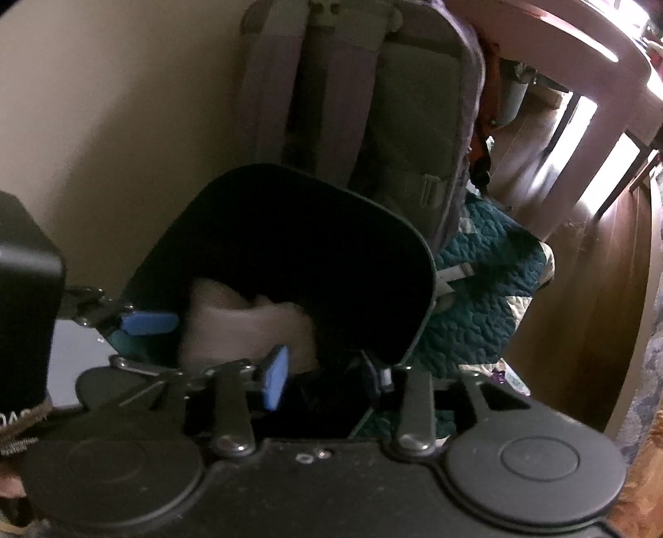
1. At what distance from the camera does the grey backpack at 373,103 appear, in m? Tell me briefly.
Roughly 0.263 m from the viewpoint.
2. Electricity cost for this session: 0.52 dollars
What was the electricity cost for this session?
0.52 dollars
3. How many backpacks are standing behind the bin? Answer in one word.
One
4. Estimate how far from the lens the teal quilt at 476,298 is. In m, please. Tell me briefly.
Approximately 0.460 m.
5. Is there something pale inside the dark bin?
Yes, there is a pale, soft-looking item in the bin.
6. I'd like the distance from the camera to the surface at 103,299. In m, please. Tell me briefly.
Roughly 0.159 m from the viewpoint.
7. In this picture, how far from the camera is the surface at 88,225, in m? Tell me briefly.
0.331 m, roughly.
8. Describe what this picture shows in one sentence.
A black gripper is held over a dark open bin with something pale inside, next to a backpack and a teal quilted cloth on a wooden floor.
